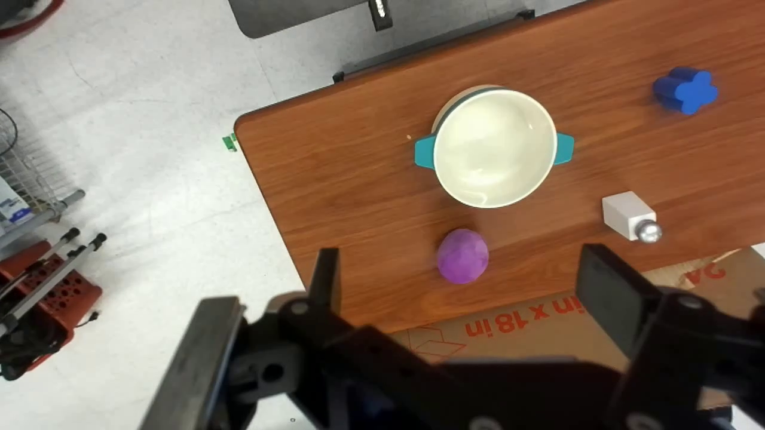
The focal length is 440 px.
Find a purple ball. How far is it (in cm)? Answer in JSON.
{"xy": [464, 256], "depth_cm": 53.3}
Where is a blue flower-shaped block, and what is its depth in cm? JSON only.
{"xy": [687, 91], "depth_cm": 44.2}
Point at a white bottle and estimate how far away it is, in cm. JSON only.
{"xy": [628, 217], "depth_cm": 47.1}
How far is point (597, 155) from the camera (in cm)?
52.1
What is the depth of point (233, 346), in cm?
10.0
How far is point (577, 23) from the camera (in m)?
0.459
